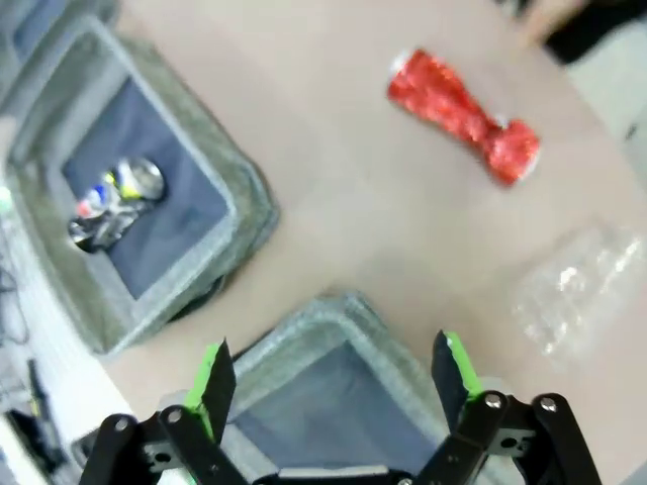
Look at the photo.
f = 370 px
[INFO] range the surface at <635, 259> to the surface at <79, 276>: 568 millimeters
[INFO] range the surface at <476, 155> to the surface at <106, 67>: 396 millimeters
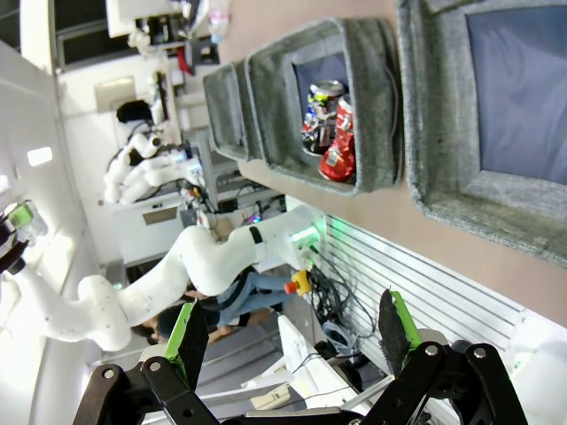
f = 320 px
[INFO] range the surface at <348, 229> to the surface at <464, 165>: 530 millimeters
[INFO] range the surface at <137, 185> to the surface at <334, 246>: 1731 millimeters
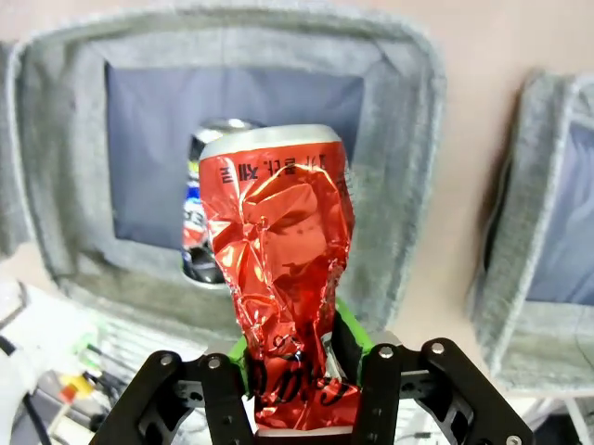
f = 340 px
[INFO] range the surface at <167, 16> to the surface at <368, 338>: 195 millimeters
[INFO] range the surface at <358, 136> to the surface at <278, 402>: 176 millimeters
